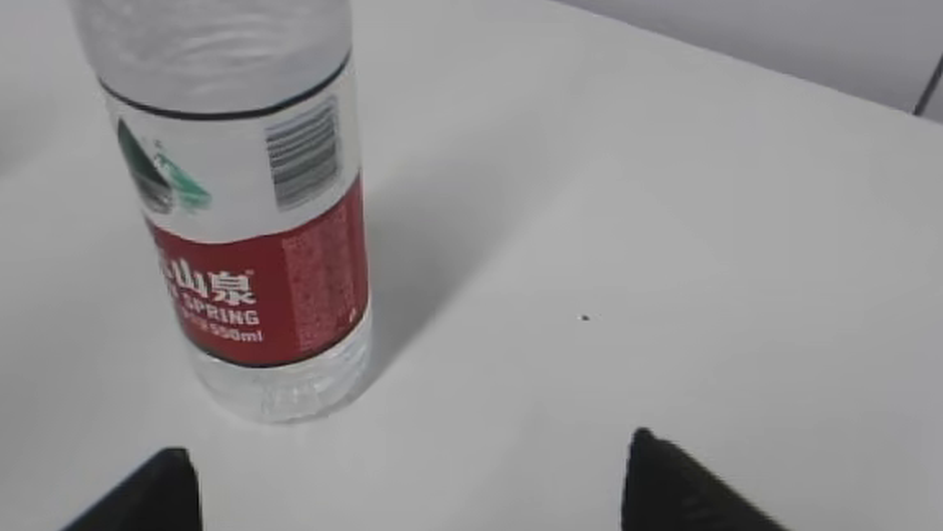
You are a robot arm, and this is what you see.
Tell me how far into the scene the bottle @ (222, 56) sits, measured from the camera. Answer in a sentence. The bottle @ (222, 56) lies at roughly 16.6 cm from the camera.
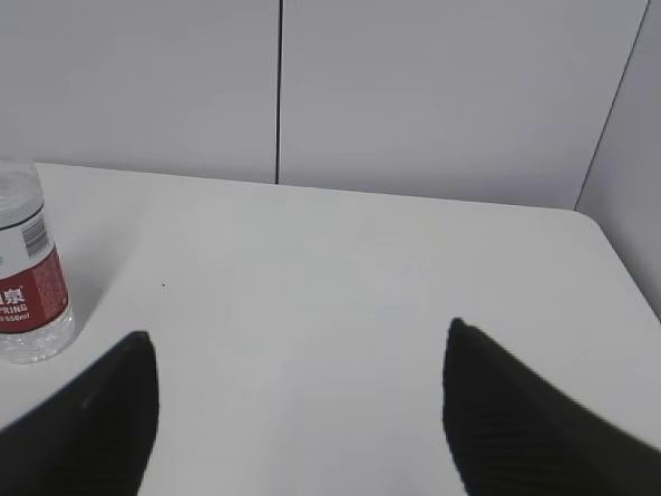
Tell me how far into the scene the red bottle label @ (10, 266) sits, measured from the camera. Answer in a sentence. The red bottle label @ (10, 266) lies at roughly 36.2 cm from the camera.
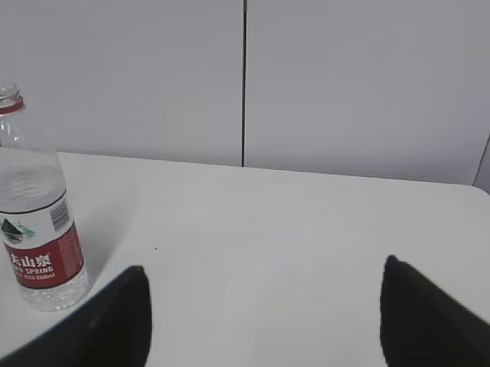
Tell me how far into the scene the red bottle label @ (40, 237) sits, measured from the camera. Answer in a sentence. The red bottle label @ (40, 237) lies at roughly 38.4 cm from the camera.
